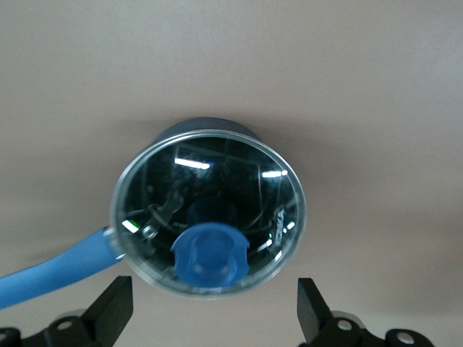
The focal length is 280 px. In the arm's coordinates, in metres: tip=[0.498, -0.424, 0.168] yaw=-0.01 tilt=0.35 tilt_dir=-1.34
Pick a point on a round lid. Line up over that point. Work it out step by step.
Round lid: at (218, 182)
Going straight down, the gripper lands at: (213, 233)
Error right in the picture ≈ 0.006 m
Error up in the picture ≈ 0.009 m
Picture right, in the arm's axes = (cos(yaw), sin(yaw)) = (cos(-0.01), sin(-0.01)) = (1.000, -0.010)
Picture up, in the arm's axes = (-sin(yaw), cos(yaw)) = (0.010, 1.000)
Move = error right * picture right + error up * picture up = 0.006 * (1.000, -0.010) + 0.009 * (0.010, 1.000) = (0.006, 0.009) m
Target = tip + move = (0.498, -0.424) + (0.006, 0.009) = (0.504, -0.415) m
Length of the move = sqrt(0.006^2 + 0.009^2) = 0.011 m
Lined up before moving (within 0.02 m)? 0.011 < 0.02, so yes
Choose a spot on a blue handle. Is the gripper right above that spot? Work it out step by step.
Blue handle: at (89, 256)
Going straight down, the gripper lands at: (213, 233)
Error right in the picture ≈ -0.118 m
Error up in the picture ≈ -0.048 m
Picture right, in the arm's axes = (cos(yaw), sin(yaw)) = (cos(-0.01), sin(-0.01)) = (1.000, -0.010)
Picture up, in the arm's axes = (-sin(yaw), cos(yaw)) = (0.010, 1.000)
Move = error right * picture right + error up * picture up = -0.118 * (1.000, -0.010) + (-0.048) * (0.010, 1.000) = (-0.118, -0.047) m
Target = tip + move = (0.498, -0.424) + (-0.118, -0.047) = (0.380, -0.471) m
Length of the move = sqrt((-0.118)^2 + (-0.047)^2) = 0.127 m
Lined up (within 0.02 m)? 0.127 >= 0.02, so no
